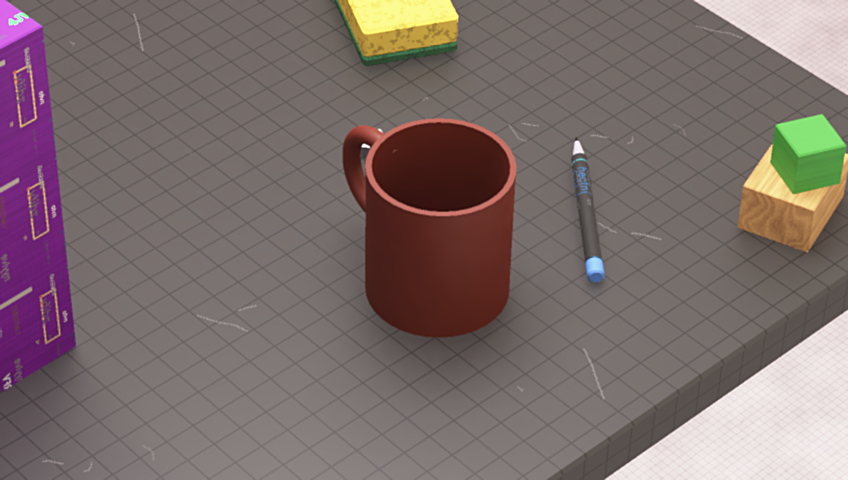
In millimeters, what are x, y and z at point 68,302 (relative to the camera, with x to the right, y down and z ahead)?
(-178, 31, 1248)

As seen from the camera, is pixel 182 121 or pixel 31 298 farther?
pixel 182 121

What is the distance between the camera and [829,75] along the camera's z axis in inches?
112.01

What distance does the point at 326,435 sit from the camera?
4.029ft

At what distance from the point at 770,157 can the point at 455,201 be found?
175 mm

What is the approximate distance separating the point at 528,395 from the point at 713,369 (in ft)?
0.32

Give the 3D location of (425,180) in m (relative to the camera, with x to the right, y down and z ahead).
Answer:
(0.001, -0.031, 1.305)

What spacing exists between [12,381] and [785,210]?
16.31 inches

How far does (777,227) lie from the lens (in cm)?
133.3

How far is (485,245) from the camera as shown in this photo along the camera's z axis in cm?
124.8

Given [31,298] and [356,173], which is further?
[356,173]

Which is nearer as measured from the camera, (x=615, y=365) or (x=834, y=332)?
(x=615, y=365)

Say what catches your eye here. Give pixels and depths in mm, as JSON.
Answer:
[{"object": "cube", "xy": [807, 154], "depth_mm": 1305}]

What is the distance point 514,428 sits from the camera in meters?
1.23

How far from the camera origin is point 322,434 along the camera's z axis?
1228 mm

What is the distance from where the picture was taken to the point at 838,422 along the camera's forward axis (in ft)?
7.99

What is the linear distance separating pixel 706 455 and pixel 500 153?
118.2 cm

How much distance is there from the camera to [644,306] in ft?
4.27
